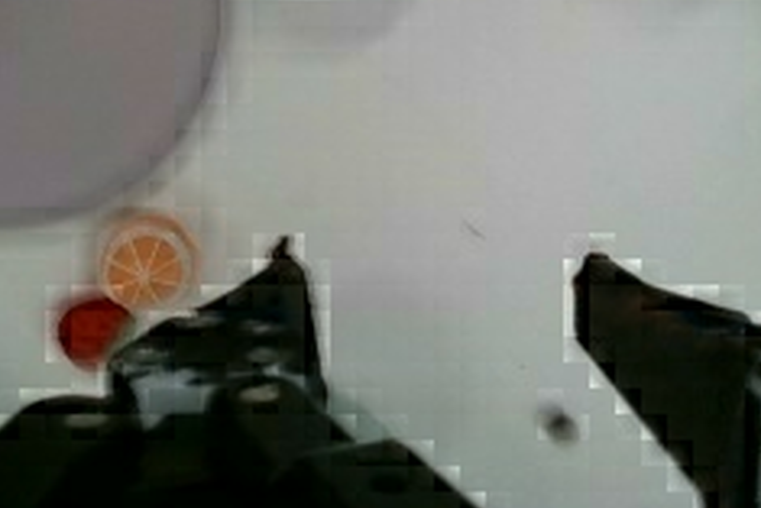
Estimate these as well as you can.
the orange slice located at (x=150, y=250) physical width: 1.8 inches
the orange slice located at (x=150, y=250) depth: 20.3 inches
